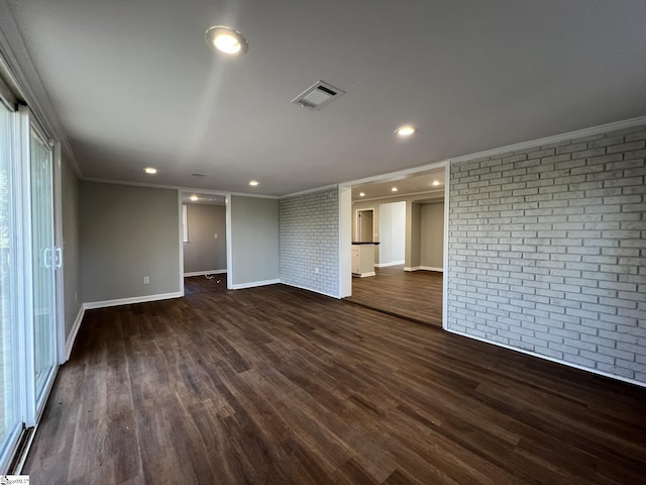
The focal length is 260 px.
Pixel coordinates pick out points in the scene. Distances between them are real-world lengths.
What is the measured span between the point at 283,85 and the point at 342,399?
238cm

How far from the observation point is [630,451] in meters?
1.62

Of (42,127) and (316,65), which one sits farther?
(42,127)

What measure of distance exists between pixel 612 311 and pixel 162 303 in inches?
250

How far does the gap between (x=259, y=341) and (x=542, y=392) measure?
285 centimetres

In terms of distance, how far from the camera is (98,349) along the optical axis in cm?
307

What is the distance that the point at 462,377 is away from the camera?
2445mm

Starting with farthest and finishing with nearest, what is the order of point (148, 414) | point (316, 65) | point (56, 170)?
1. point (56, 170)
2. point (148, 414)
3. point (316, 65)

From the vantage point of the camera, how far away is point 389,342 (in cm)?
323

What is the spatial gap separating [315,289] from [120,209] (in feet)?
13.5

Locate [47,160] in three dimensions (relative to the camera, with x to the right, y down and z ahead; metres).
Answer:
(-2.62, -0.78, 2.51)

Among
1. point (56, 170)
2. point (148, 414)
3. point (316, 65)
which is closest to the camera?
point (316, 65)

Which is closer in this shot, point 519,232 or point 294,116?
point 294,116

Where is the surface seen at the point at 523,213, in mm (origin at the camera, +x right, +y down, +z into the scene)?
(2211, -317, 2904)

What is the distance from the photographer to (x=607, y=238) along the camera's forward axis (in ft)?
7.95

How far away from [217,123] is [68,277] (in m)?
2.67

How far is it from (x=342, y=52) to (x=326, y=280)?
15.2ft

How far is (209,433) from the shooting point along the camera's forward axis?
1765 millimetres

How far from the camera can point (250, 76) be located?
163 cm

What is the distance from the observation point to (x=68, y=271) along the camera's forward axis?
124 inches

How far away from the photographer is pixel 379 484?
139cm

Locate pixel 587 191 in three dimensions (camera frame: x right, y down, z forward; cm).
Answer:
(252, -49, 251)

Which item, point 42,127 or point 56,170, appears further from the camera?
point 56,170
